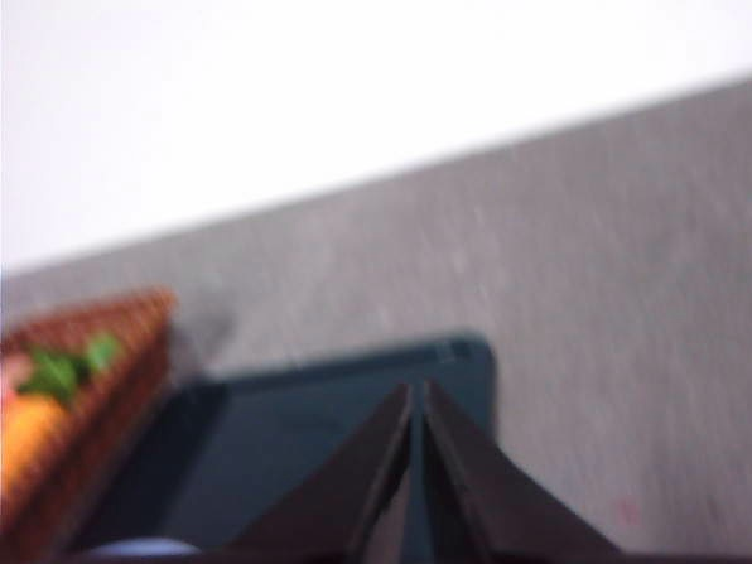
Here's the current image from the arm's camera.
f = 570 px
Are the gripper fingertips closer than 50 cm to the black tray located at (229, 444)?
Yes.

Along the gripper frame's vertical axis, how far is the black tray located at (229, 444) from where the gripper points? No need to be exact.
Down: 17 cm.

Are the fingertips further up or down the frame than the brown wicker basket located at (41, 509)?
Up.

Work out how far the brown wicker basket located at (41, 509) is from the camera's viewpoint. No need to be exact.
34 cm.

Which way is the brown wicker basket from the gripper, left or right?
Left.

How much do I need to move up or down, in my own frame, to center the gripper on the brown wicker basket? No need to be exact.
Down: 19 cm.

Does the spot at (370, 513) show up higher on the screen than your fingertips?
No.

